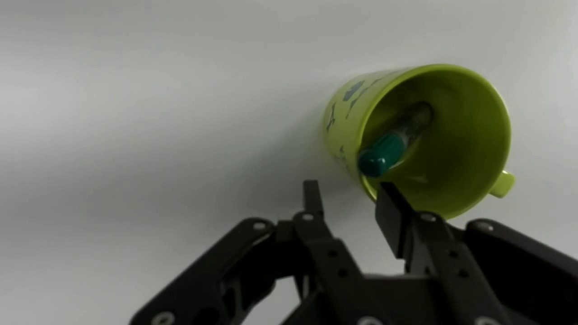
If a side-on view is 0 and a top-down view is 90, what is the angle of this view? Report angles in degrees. About 76°
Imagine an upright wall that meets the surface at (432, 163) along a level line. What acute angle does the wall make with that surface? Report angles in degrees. About 3°
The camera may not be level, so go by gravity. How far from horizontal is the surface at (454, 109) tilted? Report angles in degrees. About 89°
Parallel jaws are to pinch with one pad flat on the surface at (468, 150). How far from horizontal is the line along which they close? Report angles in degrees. About 1°
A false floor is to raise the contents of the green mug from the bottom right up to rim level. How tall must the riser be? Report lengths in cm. About 9.0 cm
